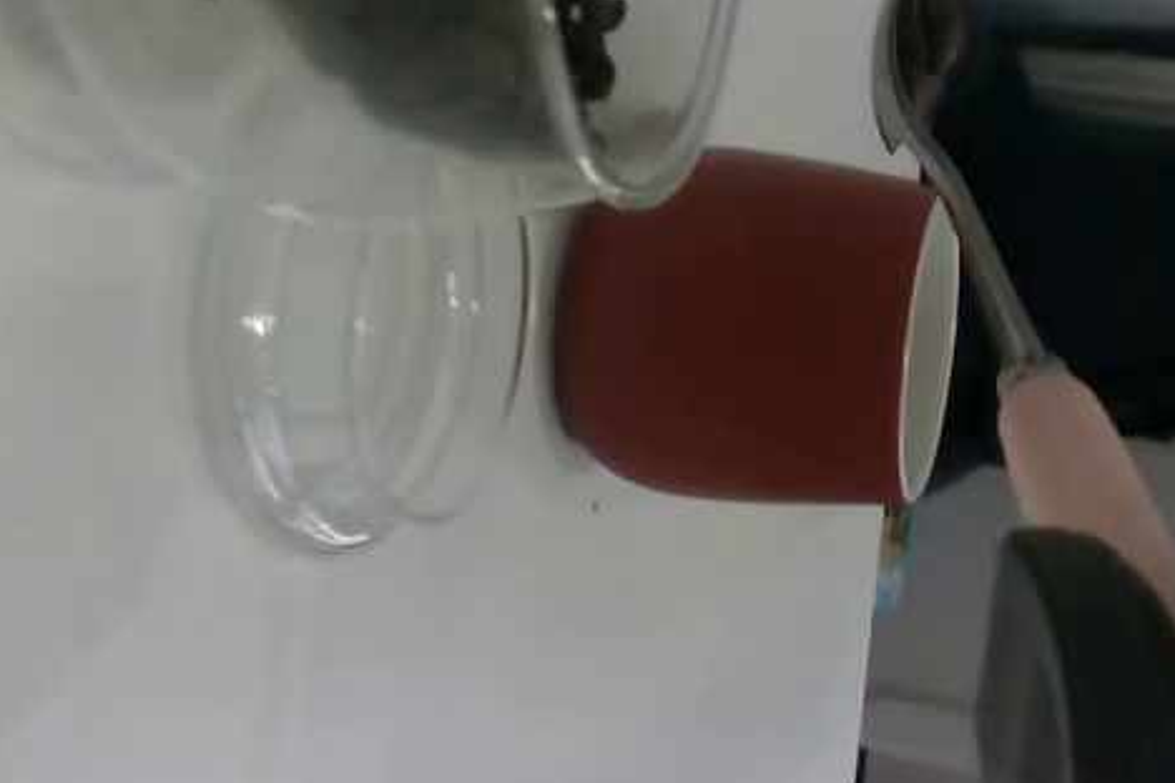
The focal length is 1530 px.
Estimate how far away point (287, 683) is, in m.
0.296
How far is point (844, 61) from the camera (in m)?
0.713
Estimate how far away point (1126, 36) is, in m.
1.298
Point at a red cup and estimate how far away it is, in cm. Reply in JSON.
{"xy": [759, 327], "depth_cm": 35.0}
